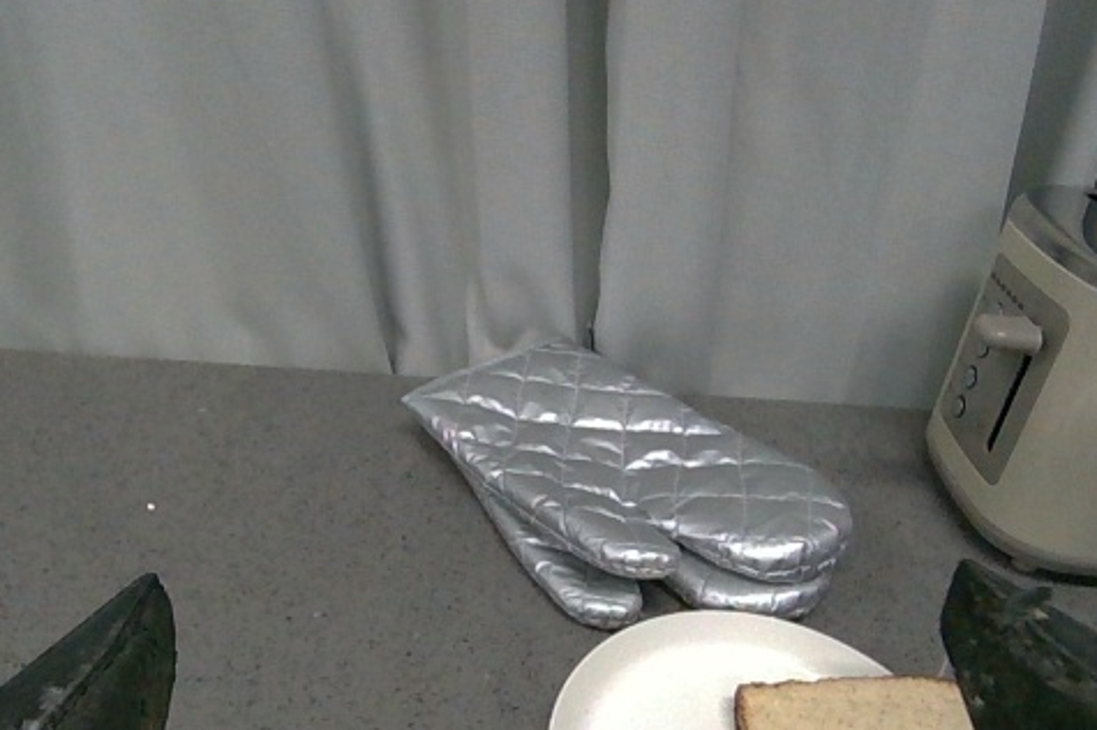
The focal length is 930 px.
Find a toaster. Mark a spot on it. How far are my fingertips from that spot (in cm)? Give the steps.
Where the fingertips would meet: at (554, 594), depth ~ 10.2 cm
Toaster: at (1065, 423), depth ~ 48.2 cm
Forward = object depth - fingertip depth = 48.2 - 10.2 = 38.0 cm
Right of the fingertips ~ 30.8 cm
Down from the fingertips ~ -2.0 cm
Distance = sqrt(forward**2 + right**2 + down**2) = sqrt(38.0**2 + 30.8**2 + (-2.0)**2) = 49.0 cm
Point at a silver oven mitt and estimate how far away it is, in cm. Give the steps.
Location: (592, 470)
Edges: (413, 393), (810, 605)
Apparent size = sqrt((810 - 413)**2 + (605 - 393)**2) = 450 px
Physical size ~ 27.5 cm
Depth = focal length * physical size / apparent size = 930 * 27.5 / 450 = 56.8 cm
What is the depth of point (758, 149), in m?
0.59
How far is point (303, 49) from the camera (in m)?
0.58
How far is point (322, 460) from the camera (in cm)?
61.7
